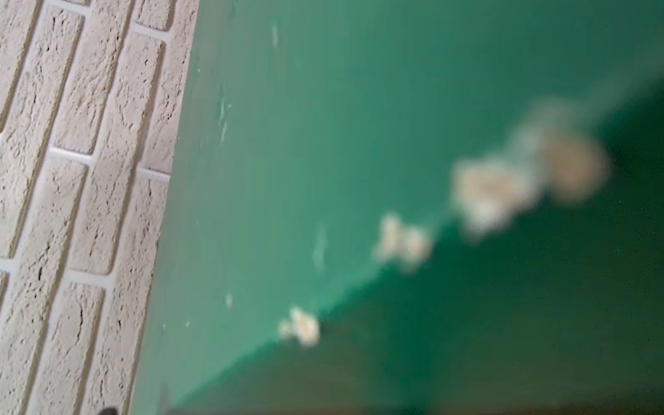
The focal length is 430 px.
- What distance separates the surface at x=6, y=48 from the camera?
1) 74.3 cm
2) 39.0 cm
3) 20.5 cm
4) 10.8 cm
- 2
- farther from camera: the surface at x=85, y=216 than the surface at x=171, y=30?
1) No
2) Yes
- 1
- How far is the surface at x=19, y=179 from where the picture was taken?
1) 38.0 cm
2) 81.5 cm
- 1
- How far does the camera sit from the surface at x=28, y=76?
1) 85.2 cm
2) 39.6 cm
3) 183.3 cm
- 2
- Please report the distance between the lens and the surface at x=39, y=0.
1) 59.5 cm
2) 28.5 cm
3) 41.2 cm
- 3
